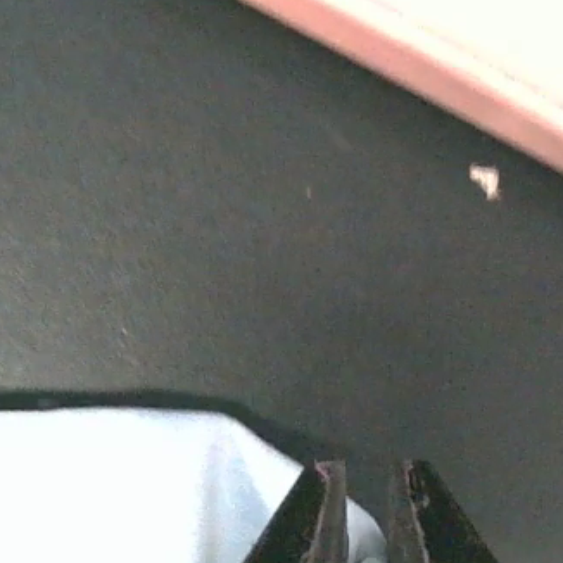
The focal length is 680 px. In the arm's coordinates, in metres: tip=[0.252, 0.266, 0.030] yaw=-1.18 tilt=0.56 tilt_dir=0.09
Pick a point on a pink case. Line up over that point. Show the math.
Pink case: at (358, 28)
Going straight down, the gripper lands at: (343, 462)
Gap right in the image ≈ 0.001 m
Gap up in the image ≈ 0.072 m
Image right, in the arm's axes = (cos(yaw), sin(yaw)) = (cos(-1.18), sin(-1.18)) = (0.381, -0.925)
Image up, in the arm's axes = (-sin(yaw), cos(yaw)) = (0.925, 0.381)
Move = gap right × image right + gap up × image up = 0.001 × (0.381, -0.925) + 0.072 × (0.925, 0.381) = (0.067, 0.027) m
New position = tip + move = (0.252, 0.266) + (0.067, 0.027) = (0.319, 0.293) m
Length of the move = √(0.067² + 0.027²) = 0.072 m
Lined up to begin with (within 0.02 m)? 0.072 ≥ 0.02, so no
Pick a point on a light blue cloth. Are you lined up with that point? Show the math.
Light blue cloth: at (47, 541)
Going straight down, the gripper lands at: (343, 462)
Gap right in the image ≈ -0.049 m
Gap up in the image ≈ -0.010 m
Image right, in the arm's axes = (cos(yaw), sin(yaw)) = (cos(-1.18), sin(-1.18)) = (0.381, -0.925)
Image up, in the arm's axes = (-sin(yaw), cos(yaw)) = (0.925, 0.381)
Move = gap right × image right + gap up × image up = -0.049 × (0.381, -0.925) + (-0.010) × (0.925, 0.381) = (-0.028, 0.042) m
New position = tip + move = (0.252, 0.266) + (-0.028, 0.042) = (0.224, 0.308) m
Length of the move = √((-0.028)² + 0.042²) = 0.050 m
Lined up (within 0.02 m)? 0.050 ≥ 0.02, so no
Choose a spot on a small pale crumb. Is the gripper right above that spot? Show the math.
Small pale crumb: at (484, 175)
Going straight down, the gripper lands at: (343, 462)
Gap right in the image ≈ 0.026 m
Gap up in the image ≈ 0.052 m
Image right, in the arm's axes = (cos(yaw), sin(yaw)) = (cos(-1.18), sin(-1.18)) = (0.381, -0.925)
Image up, in the arm's axes = (-sin(yaw), cos(yaw)) = (0.925, 0.381)
Move = gap right × image right + gap up × image up = 0.026 × (0.381, -0.925) + 0.052 × (0.925, 0.381) = (0.058, -0.004) m
New position = tip + move = (0.252, 0.266) + (0.058, -0.004) = (0.310, 0.262) m
Length of the move = √(0.058² + (-0.004)²) = 0.058 m
Lined up (within 0.02 m)? 0.058 ≥ 0.02, so no
